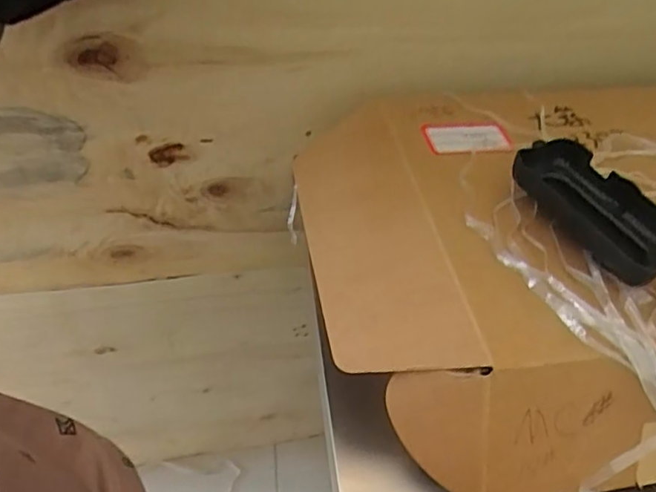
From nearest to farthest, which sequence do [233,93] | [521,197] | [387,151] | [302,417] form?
[521,197] < [387,151] < [233,93] < [302,417]

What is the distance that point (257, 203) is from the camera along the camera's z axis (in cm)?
58.2

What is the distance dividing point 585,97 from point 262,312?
18.28 inches

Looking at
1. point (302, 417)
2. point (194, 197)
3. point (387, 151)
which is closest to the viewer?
point (387, 151)

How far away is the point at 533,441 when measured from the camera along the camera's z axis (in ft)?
0.970

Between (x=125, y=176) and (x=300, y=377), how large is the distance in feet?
1.700

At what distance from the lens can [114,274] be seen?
61.9 centimetres

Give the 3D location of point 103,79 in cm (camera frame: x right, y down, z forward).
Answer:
(-17.1, -12.7, 43.4)

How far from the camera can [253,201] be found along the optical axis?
57.8 cm

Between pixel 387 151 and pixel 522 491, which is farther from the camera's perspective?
pixel 387 151

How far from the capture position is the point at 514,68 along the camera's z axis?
1.682 feet

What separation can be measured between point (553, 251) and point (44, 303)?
54.6cm

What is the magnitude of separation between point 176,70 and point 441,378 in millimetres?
313

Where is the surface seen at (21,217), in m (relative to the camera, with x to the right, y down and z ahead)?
(-0.286, -0.026, 0.525)

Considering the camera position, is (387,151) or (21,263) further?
(21,263)

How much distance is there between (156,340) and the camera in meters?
0.741

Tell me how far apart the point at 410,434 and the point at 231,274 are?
0.395 m

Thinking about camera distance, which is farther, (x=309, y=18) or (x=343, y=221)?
(x=309, y=18)

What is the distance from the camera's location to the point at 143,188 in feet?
1.746

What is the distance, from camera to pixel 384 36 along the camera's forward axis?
0.471m

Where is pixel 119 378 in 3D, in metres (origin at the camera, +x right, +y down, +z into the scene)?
(-0.299, 0.191, 0.802)

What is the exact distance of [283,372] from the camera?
90.1 centimetres

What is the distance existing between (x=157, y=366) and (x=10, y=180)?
15.16 inches
